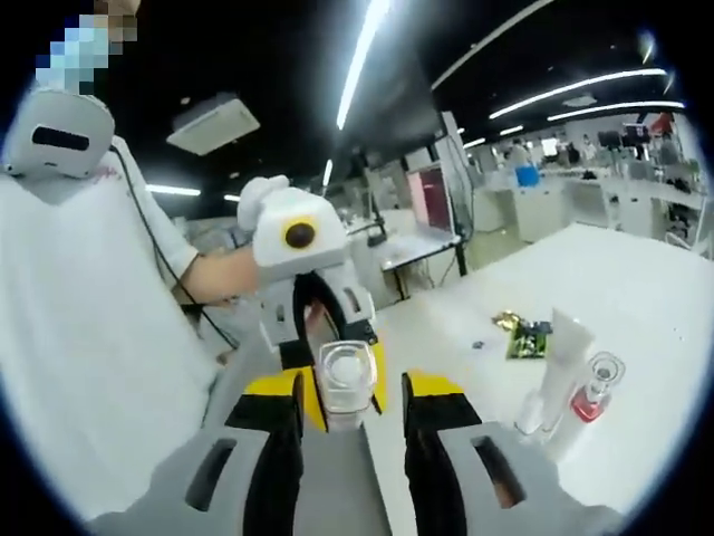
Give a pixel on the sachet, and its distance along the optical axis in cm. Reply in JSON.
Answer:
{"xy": [527, 338], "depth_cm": 35.8}

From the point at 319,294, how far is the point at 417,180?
30.07 inches

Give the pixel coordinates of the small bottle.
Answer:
[592, 396]

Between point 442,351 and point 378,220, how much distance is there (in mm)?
1340

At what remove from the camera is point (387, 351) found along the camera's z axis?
19.90 inches

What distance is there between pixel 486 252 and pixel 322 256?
9.735 feet

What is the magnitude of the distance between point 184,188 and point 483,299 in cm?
502.6

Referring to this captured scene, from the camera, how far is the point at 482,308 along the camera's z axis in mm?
520

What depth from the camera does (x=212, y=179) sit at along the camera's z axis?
12.450 ft

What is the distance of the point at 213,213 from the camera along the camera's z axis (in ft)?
14.75

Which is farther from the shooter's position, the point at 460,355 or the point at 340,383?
the point at 460,355

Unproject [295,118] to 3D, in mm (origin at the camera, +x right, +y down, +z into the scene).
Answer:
(-792, -2069, 2715)

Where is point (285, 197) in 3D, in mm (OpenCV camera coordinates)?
(-53, -57, 175)

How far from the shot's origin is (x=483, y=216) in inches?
126.17

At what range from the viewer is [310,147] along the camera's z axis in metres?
3.69

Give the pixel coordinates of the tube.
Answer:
[558,369]

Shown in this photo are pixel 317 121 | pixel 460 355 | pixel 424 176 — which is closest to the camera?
pixel 460 355

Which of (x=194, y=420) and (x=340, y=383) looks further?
(x=194, y=420)

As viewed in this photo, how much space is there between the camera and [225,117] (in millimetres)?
1895

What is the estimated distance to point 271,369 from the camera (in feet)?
1.05
